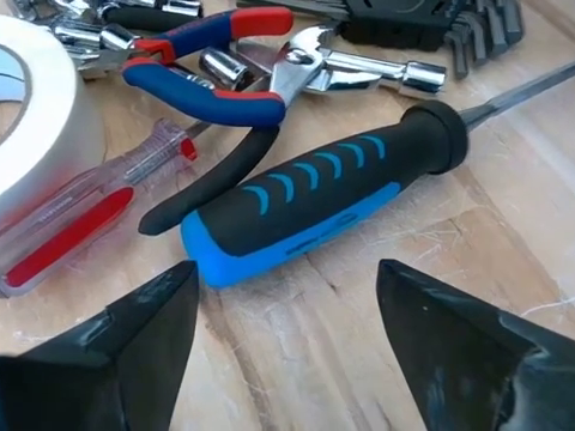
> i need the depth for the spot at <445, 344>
Looks like 8.0 cm.
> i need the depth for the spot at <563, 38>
Looks like 23.9 cm.
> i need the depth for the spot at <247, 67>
Looks like 19.2 cm.
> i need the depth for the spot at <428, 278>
Looks like 9.5 cm.
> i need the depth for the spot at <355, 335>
Looks like 14.9 cm.
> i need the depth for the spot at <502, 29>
Looks like 22.3 cm.
